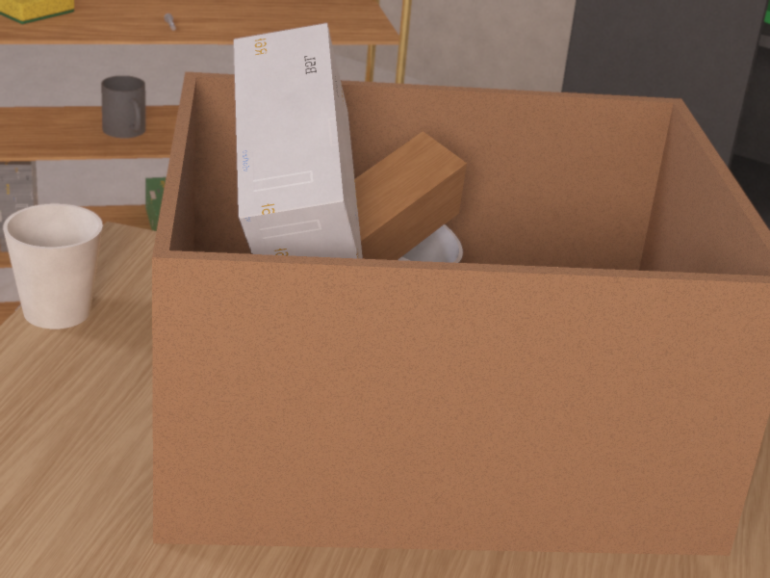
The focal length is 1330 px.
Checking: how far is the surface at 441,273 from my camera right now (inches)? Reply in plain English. Roughly 31.6 inches.
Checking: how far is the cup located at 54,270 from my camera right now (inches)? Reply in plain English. Roughly 42.3 inches.
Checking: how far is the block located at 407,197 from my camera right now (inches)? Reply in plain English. Roughly 37.8 inches.
